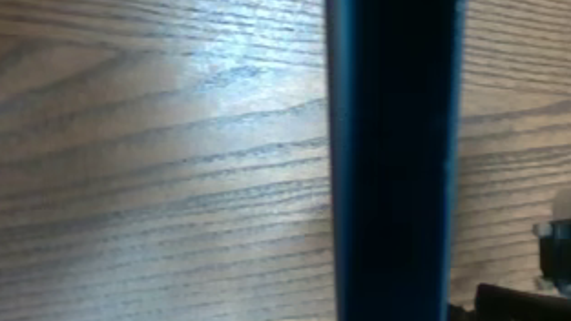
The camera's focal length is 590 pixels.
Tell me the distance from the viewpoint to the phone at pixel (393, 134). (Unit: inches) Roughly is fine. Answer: 2 inches
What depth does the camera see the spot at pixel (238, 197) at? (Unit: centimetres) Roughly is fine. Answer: 27 centimetres
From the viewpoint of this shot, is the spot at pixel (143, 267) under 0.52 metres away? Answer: Yes
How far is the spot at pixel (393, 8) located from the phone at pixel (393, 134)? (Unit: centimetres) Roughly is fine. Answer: 1 centimetre
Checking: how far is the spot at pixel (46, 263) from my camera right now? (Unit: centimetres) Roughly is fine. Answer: 26 centimetres
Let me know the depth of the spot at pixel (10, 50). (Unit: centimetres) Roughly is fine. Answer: 24 centimetres
